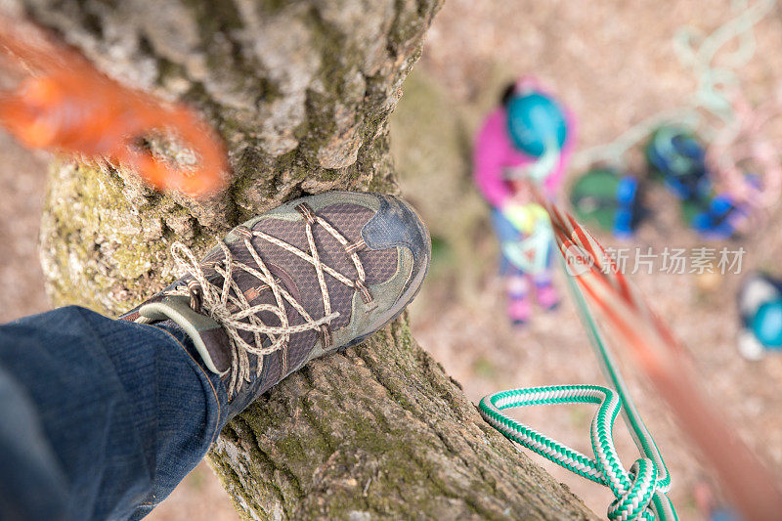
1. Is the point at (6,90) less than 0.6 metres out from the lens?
Yes.
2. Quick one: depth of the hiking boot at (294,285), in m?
0.497 metres.
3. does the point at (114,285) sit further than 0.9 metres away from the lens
No.
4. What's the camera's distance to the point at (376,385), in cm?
49.2 centimetres.
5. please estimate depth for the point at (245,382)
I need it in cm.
46.7 centimetres.
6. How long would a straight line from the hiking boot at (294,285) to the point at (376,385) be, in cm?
11.0 centimetres.
